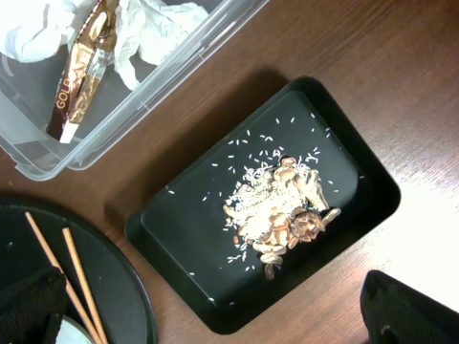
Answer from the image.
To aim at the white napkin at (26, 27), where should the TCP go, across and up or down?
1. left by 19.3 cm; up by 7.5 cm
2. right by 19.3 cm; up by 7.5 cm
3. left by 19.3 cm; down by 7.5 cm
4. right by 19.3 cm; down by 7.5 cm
1
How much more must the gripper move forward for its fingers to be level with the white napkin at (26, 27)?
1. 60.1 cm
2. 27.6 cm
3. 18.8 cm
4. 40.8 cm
2
